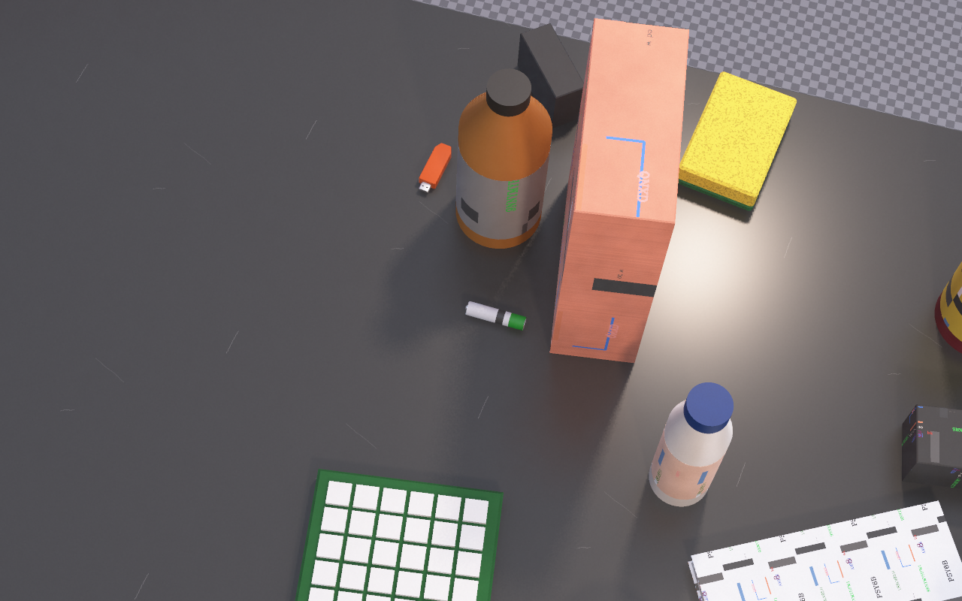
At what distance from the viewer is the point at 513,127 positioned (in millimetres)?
1089

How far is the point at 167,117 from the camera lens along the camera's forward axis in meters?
1.253

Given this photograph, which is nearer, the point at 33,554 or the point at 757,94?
the point at 33,554

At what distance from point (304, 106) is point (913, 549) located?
0.566m

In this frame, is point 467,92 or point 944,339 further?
point 467,92

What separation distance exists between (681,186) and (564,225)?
0.346ft

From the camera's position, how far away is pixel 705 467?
105.6 centimetres

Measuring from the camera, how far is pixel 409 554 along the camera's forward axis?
108.7 cm

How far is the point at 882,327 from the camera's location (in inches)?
46.95

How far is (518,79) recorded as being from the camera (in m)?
1.077

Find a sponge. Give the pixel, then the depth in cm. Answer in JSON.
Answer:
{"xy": [736, 140], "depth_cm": 123.2}

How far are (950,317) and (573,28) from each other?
113.6cm

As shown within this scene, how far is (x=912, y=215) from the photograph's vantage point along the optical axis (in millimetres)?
1236

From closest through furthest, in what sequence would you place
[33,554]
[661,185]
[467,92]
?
[661,185], [33,554], [467,92]

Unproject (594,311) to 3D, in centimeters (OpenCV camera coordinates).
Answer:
(7.8, 0.7, 110.4)

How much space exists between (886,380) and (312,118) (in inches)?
18.94

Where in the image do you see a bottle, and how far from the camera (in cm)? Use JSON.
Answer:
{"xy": [502, 162], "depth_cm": 110.3}

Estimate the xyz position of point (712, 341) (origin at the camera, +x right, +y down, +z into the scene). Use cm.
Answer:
(17.1, 3.0, 118.3)

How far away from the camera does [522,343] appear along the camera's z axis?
117.8 cm
